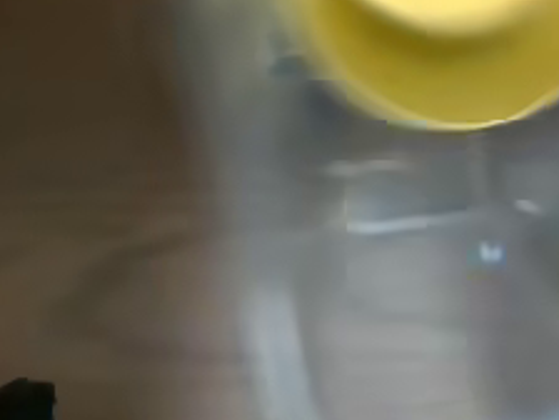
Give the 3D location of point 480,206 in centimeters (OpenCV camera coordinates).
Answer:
(9.1, -0.1, 36.0)

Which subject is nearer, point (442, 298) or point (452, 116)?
point (452, 116)

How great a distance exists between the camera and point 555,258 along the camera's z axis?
0.369m

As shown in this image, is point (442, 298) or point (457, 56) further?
point (442, 298)

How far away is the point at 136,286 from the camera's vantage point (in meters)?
0.384

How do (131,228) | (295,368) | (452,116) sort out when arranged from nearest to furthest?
(452,116)
(131,228)
(295,368)

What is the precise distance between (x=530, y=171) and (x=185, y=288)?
164 millimetres

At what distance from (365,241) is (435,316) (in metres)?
0.052

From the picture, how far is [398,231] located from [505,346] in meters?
0.082

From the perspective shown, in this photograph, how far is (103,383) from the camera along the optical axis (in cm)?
40.4

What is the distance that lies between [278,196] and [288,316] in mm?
60

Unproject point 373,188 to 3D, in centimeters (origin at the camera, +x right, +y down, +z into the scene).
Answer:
(4.2, -0.9, 36.0)

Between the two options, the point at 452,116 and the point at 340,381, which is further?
the point at 340,381

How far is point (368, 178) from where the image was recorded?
0.358 metres

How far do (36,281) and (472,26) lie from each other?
22.0cm

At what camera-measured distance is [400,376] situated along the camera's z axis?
39.7 centimetres

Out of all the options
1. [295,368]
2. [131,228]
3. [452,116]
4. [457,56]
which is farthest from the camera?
[295,368]

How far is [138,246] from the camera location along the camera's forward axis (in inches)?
14.80

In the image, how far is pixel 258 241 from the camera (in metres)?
0.372

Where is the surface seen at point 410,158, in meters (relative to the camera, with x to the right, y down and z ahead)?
(0.058, -0.022, 0.353)

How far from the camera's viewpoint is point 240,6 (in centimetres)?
33.1

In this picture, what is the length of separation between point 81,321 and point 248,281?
76 millimetres

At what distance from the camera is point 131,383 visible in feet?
1.325
